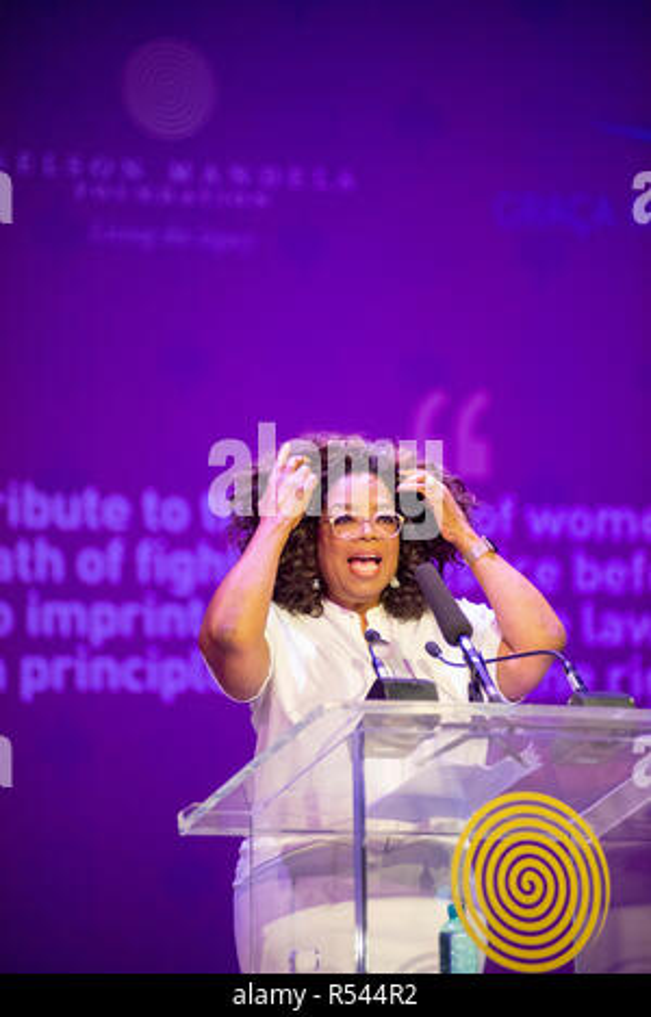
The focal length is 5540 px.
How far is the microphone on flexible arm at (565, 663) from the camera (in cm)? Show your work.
Edges: (427, 644), (634, 705)
Physical size ≈ 30.2 cm
Size in the image = √((634 − 427)² + (705 − 644)²) = 216 px
Distance from the camera = focal length × physical size / size in the image = 5540 × 30.2 / 216 = 774.6 cm
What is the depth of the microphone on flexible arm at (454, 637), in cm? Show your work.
Edges: (423, 562), (491, 701)
Physical size ≈ 21.7 cm
Size in the image = √((491 − 423)² + (701 − 562)²) = 155 px
Distance from the camera = focal length × physical size / size in the image = 5540 × 21.7 / 155 = 775.6 cm
